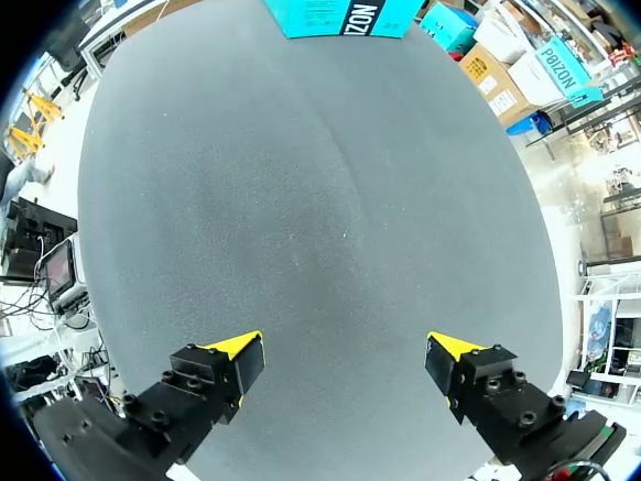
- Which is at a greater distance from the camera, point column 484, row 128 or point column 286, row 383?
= point column 484, row 128
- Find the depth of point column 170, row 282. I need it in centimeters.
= 19.0
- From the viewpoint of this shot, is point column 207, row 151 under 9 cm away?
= nope
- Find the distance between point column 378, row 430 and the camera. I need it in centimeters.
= 19.3
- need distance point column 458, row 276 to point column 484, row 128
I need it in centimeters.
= 27.0
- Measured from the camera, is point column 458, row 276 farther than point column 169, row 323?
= yep
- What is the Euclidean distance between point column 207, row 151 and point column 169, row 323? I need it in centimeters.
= 17.9
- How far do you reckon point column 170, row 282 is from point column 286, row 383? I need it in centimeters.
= 14.9
